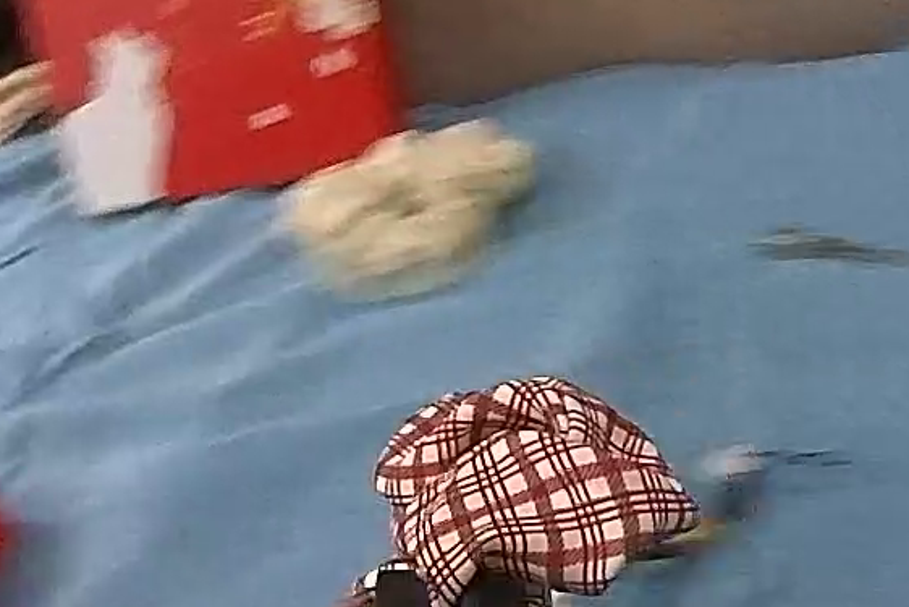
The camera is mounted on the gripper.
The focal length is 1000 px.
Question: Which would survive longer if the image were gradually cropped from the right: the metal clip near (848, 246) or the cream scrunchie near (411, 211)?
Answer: the cream scrunchie

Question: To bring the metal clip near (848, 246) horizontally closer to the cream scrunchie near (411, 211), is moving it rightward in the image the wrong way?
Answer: yes

